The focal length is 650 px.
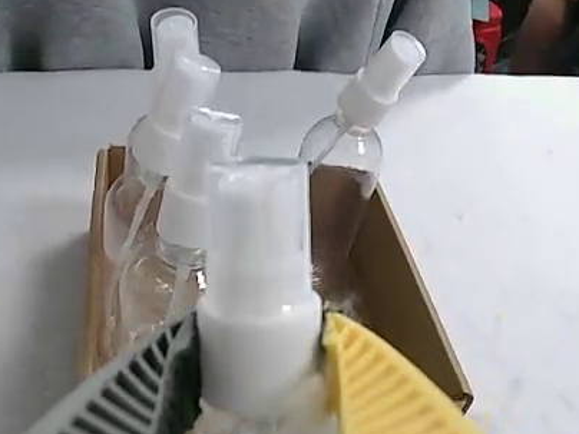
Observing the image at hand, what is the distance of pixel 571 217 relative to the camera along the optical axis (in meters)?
0.448

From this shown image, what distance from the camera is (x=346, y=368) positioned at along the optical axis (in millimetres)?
108

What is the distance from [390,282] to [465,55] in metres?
0.309

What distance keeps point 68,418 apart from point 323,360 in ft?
0.151

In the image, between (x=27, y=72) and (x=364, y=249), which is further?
(x=27, y=72)

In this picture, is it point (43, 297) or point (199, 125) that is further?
point (43, 297)

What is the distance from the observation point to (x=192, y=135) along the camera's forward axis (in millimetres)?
185

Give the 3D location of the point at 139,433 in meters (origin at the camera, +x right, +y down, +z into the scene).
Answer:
(-0.021, 0.030, 0.092)

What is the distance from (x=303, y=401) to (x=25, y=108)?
36.9cm

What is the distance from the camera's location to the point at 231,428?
0.124 m

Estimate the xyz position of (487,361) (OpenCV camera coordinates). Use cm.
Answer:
(10.2, 7.4, 33.7)

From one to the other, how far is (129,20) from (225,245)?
15.04 inches

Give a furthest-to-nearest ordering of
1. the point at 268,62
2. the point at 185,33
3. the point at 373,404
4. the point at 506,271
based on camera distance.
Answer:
the point at 268,62 → the point at 506,271 → the point at 185,33 → the point at 373,404

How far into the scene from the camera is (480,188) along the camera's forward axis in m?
0.454

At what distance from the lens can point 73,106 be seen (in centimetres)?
43.5

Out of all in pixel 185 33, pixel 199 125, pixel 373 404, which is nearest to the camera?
pixel 373 404

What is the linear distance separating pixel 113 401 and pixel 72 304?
0.765 ft

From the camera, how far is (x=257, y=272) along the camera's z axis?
10.8cm

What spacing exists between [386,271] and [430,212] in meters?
0.107

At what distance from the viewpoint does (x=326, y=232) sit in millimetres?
334

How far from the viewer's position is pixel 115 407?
9.6 cm

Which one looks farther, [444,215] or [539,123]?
[539,123]

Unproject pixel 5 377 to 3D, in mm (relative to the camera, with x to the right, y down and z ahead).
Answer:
(-123, 69, 280)
